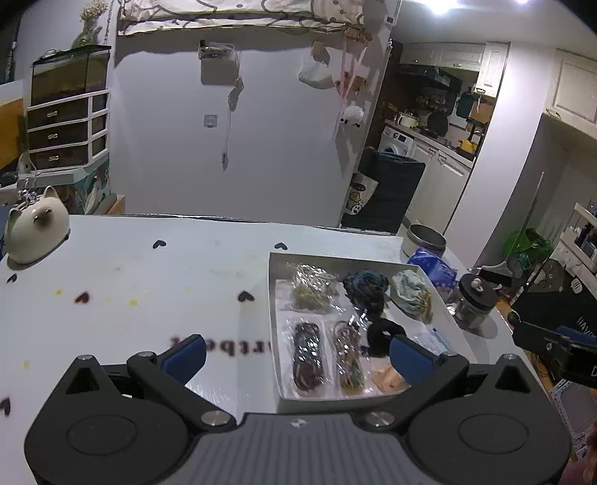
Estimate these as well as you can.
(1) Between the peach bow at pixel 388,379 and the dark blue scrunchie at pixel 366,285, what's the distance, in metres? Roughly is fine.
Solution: 0.17 m
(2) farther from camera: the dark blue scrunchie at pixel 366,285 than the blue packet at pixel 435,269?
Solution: No
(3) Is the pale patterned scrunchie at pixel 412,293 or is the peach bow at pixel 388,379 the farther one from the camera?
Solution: The pale patterned scrunchie
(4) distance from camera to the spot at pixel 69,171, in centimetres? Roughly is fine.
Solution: 72 cm
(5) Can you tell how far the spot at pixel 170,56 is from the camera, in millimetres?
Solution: 766 mm
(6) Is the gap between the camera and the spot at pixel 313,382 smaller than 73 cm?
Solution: Yes
